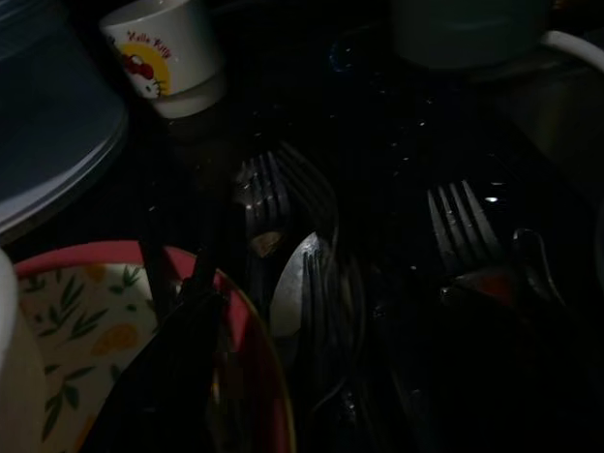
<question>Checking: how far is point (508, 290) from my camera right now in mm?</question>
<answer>147 mm.</answer>
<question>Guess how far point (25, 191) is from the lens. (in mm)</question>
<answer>Somewhere near 267 mm.</answer>
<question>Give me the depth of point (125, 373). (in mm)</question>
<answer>I'd estimate 75 mm.</answer>
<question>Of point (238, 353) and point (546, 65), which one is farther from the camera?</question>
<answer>Probably point (546, 65).</answer>
